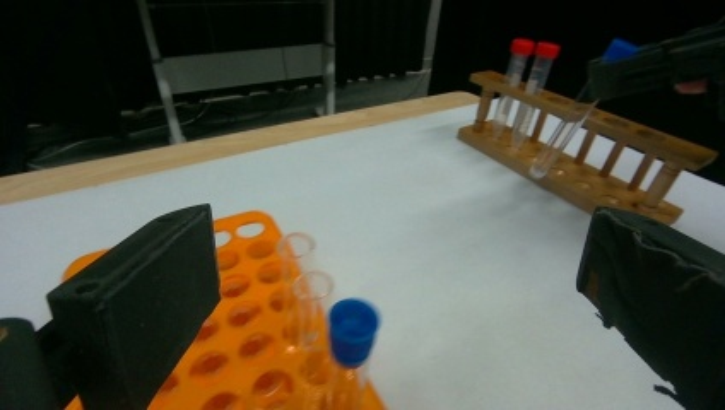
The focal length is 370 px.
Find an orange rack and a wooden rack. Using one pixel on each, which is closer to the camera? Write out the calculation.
Orange rack: at (240, 371), depth ≈ 17.1 cm
Wooden rack: at (587, 185), depth ≈ 38.7 cm
Comparison: 17.1 < 38.7
Answer: orange rack
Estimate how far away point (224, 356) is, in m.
0.177
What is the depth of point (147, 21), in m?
1.350
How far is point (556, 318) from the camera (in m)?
0.263
